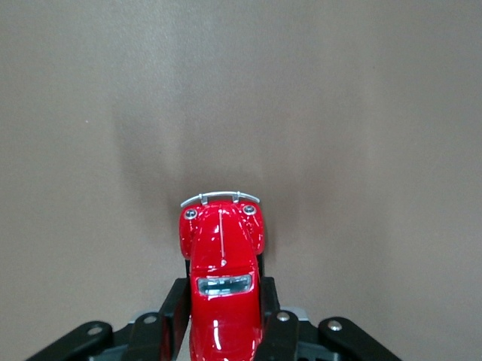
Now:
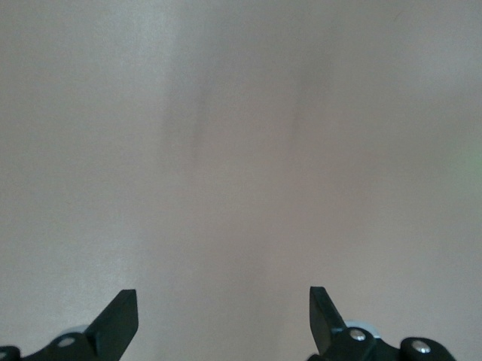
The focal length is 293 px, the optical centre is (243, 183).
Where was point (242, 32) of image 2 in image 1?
[297, 211]
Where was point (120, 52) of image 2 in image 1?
[128, 302]
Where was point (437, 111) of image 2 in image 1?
out of view
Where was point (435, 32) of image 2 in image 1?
out of view
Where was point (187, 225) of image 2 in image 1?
out of view
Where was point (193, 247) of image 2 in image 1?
out of view
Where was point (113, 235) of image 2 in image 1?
out of view
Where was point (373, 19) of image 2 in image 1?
out of view
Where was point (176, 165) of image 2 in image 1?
out of view
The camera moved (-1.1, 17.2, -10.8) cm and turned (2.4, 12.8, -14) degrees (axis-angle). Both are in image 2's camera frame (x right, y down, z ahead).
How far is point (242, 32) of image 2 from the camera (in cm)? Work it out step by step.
Match in image 1: (297, 211)
Lens distortion: small
Without the rotation = (297, 211) rotated by (-2.4, -12.8, 14) degrees = (222, 227)
Shift in y = 227 − 32 = 195 px
Pixels from centre = 227 − 183 = 44 px
Depth = (focal length × move down − pixels from centre × move ahead) / shift = (293 × 17.2 − 44 × (-10.8)) / 195 = (5039.6 − (-475.2)) / 195 = 5514.8 / 195 = 28.3 cm
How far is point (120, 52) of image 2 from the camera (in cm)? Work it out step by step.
Match in image 1: (128, 302)
Lens distortion: small
Without the rotation = (128, 302) rotated by (-2.4, -12.8, 14) degrees = (8, 289)
Shift in y = 289 − 52 = 237 px
Pixels from centre = 289 − 183 = 106 px
Depth = (focal length × move down − pixels from centre × move ahead) / shift = (293 × 17.2 − 106 × (-10.8)) / 237 = (5039.6 − (-1144.8)) / 237 = 6184.4 / 237 = 26.1 cm
